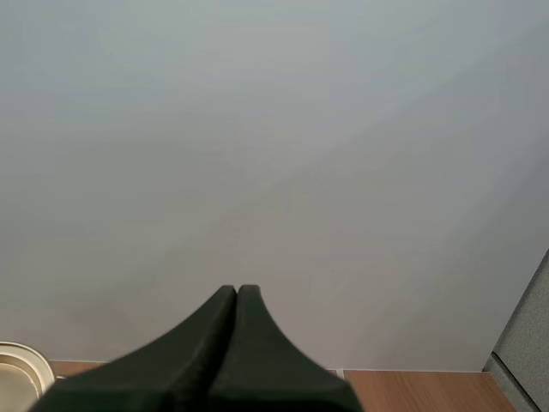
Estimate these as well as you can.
[request] Which one's nearer, the spot at (x=529, y=380) or the spot at (x=470, y=105)?
[reply] The spot at (x=470, y=105).
[request] From where this photo was taken, how far away is the spot at (x=345, y=281)?
[reply] About 485 millimetres.
[request] How far does the spot at (x=8, y=127) lie from the point of view of this shot?
[reply] About 376 millimetres.
[request] I need the actual distance from the spot at (x=529, y=380) to the spot at (x=8, y=127), not the on-screen one.
[reply] About 790 millimetres.
